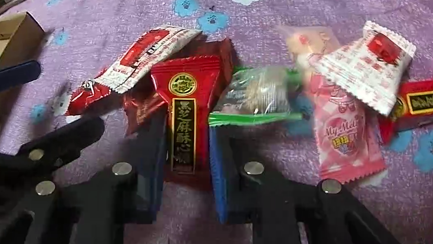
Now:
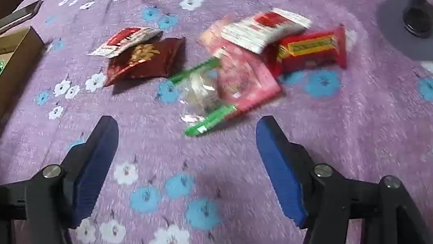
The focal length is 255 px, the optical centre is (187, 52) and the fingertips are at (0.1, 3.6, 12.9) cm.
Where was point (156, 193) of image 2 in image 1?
out of view
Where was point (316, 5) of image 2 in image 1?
[424, 26]
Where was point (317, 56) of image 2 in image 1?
out of view
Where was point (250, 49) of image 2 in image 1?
[374, 106]
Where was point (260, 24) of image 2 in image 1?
[379, 58]
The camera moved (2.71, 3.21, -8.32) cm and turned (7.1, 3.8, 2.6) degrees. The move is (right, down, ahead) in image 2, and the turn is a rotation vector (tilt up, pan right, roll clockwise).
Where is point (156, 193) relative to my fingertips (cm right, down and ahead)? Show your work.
Match in image 1: out of view, so can't triangulate
Depth by eye ~ 14.7 cm
Right of the camera ~ -2.0 cm
Down from the camera ~ 9.2 cm
Offset = (right, down, depth) - fingertips = (-2.0, 9.2, 14.7) - (0.1, 3.6, 12.9) = (-2.1, 5.6, 1.8) cm
Between the fingers? no
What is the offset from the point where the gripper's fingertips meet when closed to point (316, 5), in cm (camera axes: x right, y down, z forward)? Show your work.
Match in image 1: (424, 26)
Lens distortion: too large to triangulate
Depth by eye ~ 19.7 cm
Right of the camera ~ 11.1 cm
Down from the camera ~ -4.0 cm
Offset = (right, down, depth) - fingertips = (11.1, -4.0, 19.7) - (0.1, 3.6, 12.9) = (11.0, -7.6, 6.8) cm
Between the fingers? no
